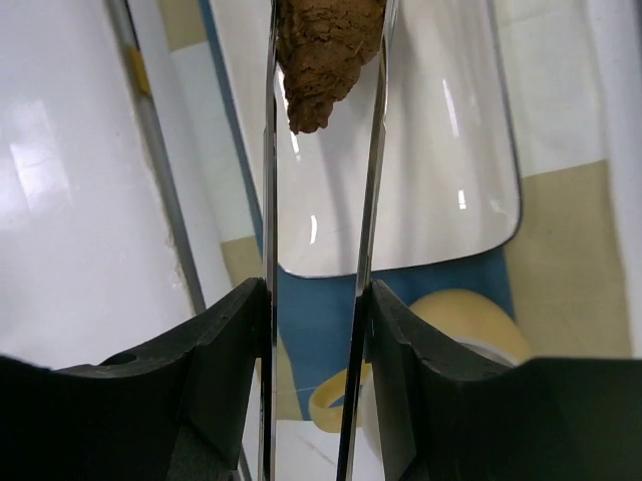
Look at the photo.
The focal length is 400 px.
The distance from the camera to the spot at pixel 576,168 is 211 millimeters.
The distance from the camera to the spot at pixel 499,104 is 202 millimeters.
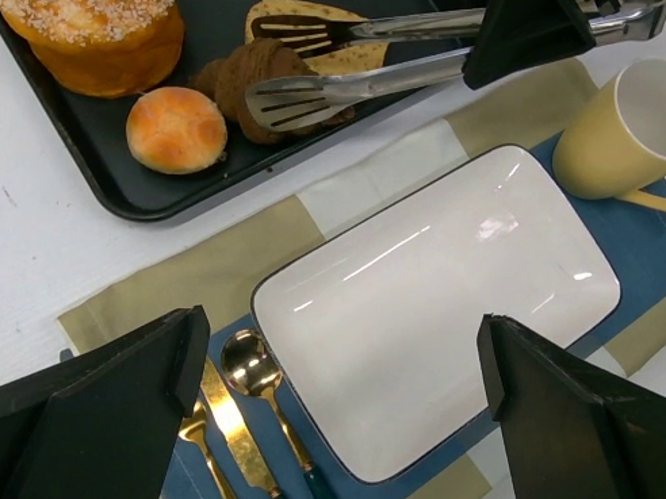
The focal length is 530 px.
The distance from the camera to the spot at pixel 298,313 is 356 millimeters.
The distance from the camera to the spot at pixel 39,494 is 80 millimeters.
